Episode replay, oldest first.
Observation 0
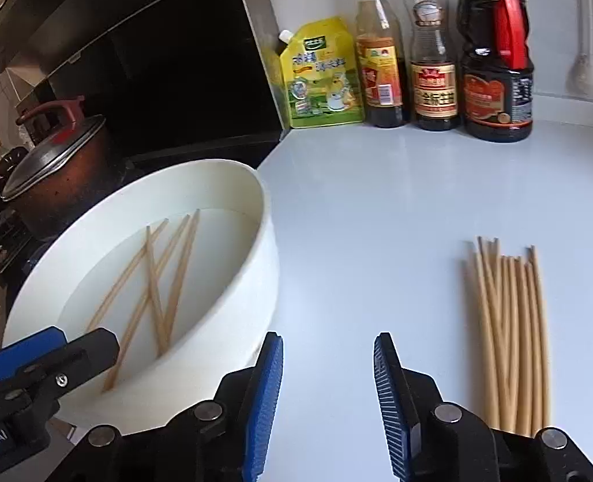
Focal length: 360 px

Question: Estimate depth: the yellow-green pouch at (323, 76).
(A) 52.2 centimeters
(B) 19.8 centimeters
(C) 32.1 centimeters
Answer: A

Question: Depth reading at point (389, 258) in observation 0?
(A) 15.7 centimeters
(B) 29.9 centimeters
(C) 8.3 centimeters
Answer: B

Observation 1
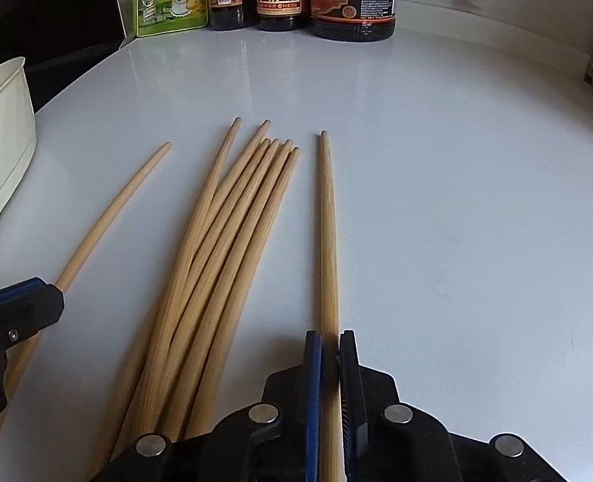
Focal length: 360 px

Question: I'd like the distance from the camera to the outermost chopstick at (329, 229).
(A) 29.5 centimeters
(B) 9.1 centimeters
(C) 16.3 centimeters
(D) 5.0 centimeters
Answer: C

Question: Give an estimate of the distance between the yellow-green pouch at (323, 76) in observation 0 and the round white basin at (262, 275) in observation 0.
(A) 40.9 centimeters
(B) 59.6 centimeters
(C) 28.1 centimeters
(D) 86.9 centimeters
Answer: A

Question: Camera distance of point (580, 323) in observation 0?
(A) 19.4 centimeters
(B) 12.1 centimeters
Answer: A

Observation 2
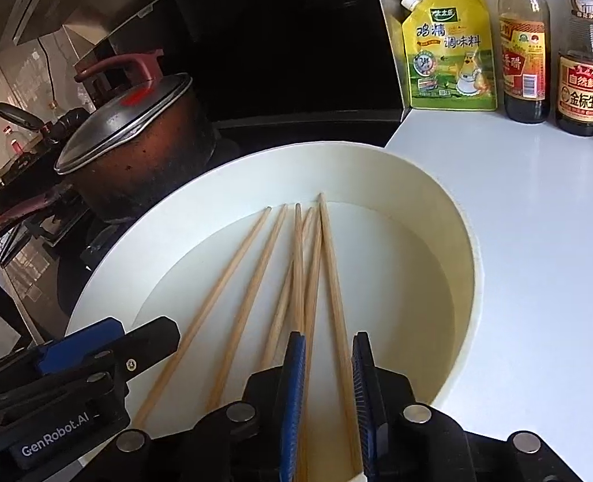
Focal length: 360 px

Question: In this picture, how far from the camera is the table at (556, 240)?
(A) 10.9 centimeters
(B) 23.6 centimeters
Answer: B

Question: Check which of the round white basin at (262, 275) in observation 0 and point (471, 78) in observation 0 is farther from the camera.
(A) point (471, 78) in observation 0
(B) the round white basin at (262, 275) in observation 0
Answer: A

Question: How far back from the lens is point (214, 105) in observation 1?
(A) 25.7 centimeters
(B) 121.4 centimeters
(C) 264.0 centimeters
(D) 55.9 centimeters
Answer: A

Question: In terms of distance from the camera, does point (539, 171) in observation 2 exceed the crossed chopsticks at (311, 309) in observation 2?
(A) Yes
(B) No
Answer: A

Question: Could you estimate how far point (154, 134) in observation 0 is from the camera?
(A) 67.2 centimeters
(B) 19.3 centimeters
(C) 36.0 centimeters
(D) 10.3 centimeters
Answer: A

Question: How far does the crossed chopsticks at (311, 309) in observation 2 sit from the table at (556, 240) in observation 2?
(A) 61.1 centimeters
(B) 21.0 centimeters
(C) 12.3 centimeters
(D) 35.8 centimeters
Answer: B

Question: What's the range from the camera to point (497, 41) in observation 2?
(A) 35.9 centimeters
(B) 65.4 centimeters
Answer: A

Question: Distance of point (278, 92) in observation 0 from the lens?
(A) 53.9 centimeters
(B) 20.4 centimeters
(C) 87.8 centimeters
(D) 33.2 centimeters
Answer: A

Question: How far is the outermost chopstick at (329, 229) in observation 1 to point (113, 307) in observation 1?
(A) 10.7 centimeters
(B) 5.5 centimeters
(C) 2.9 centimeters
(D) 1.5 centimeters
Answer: A

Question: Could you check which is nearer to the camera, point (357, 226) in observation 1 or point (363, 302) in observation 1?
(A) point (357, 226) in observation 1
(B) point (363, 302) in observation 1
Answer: B

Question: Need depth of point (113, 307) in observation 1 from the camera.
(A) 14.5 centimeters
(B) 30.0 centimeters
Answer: A

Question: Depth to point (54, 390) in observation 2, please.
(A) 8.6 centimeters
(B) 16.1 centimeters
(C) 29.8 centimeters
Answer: A

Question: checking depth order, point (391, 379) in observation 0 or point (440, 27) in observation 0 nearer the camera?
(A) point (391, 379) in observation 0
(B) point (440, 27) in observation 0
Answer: A

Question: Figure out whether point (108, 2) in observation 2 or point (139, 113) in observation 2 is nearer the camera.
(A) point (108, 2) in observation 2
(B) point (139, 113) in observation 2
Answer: B

